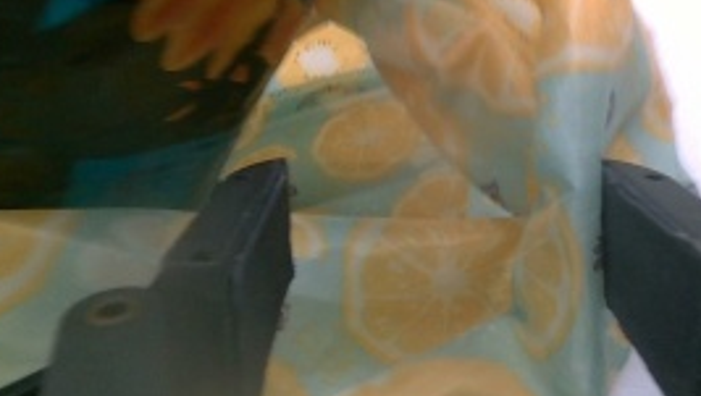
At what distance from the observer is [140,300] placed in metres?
0.065

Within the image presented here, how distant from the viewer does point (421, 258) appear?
0.500 feet

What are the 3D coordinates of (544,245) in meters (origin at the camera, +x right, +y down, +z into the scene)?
(0.032, 0.008, 0.092)

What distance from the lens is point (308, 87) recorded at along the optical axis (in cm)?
26.2

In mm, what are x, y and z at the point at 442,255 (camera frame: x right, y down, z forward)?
(25, 15, 153)

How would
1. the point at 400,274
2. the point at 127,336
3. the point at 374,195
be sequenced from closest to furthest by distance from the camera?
the point at 127,336 < the point at 400,274 < the point at 374,195

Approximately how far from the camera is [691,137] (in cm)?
21.8

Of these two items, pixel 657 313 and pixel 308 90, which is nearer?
pixel 657 313

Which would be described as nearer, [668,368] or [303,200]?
[668,368]

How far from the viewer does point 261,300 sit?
3.15 inches

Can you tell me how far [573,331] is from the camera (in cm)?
8.8

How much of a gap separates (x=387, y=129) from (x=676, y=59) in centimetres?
13.6

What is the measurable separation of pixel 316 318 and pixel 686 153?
161mm

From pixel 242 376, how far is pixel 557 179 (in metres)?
0.056

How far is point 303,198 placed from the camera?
0.229m

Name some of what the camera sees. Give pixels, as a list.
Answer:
- orange-print cloth (452, 284)

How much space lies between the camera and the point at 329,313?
0.494ft

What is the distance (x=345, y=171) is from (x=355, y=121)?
27 mm
